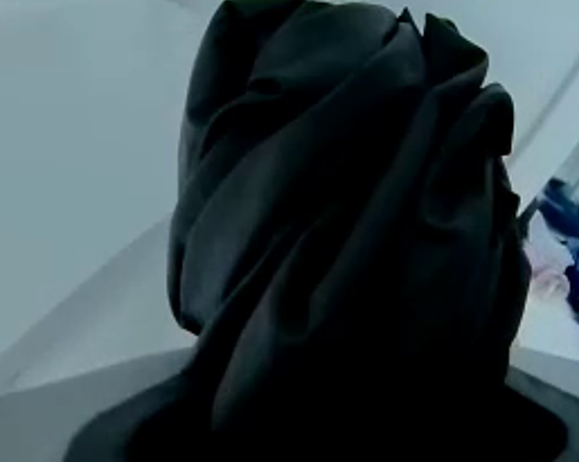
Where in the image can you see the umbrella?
(345,251)

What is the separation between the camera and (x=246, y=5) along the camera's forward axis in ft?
0.311

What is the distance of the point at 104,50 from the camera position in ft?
0.881

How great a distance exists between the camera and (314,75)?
3.24 inches

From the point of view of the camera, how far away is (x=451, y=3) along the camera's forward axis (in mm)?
530

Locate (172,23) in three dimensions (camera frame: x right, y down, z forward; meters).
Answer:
(-0.155, -0.253, 0.374)

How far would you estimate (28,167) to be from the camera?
16.5 cm

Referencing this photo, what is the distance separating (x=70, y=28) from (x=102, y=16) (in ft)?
0.188

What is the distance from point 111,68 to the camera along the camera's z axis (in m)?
0.254

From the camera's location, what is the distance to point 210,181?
9.5cm

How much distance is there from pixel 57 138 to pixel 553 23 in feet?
2.569

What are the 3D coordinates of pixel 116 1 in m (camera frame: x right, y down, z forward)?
(-0.234, -0.282, 0.360)

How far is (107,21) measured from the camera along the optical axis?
310mm
